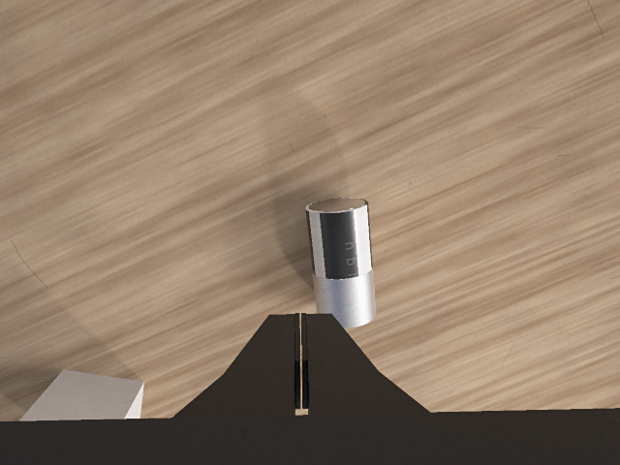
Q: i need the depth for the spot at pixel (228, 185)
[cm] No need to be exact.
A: ~20 centimetres.
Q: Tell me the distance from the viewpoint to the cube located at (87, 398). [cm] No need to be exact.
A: ~21 centimetres.
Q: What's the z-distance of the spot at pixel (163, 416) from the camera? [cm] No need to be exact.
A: ~23 centimetres.
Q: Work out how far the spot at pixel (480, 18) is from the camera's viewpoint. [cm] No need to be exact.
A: ~19 centimetres.
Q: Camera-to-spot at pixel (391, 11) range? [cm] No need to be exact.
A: ~19 centimetres.
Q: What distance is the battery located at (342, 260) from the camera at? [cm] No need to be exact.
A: ~19 centimetres.
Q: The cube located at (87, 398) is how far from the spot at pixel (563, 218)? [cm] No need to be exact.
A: ~23 centimetres.
